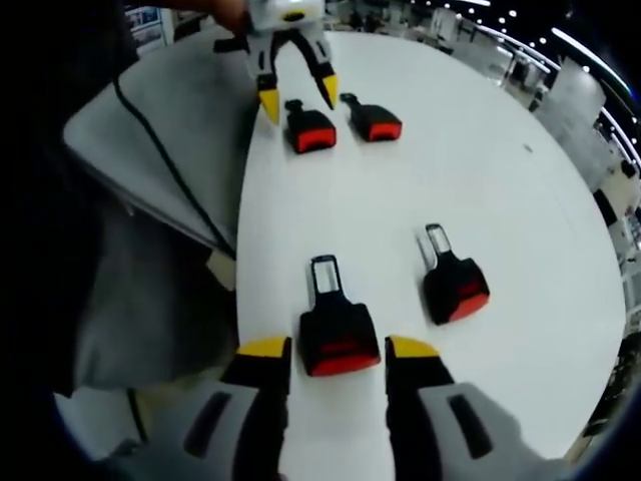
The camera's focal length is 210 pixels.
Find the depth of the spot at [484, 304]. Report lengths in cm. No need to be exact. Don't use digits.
Fourteen centimetres.
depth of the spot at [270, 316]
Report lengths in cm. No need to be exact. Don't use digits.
Sixteen centimetres.
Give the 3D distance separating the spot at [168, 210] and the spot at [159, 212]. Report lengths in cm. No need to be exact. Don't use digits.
One centimetre.
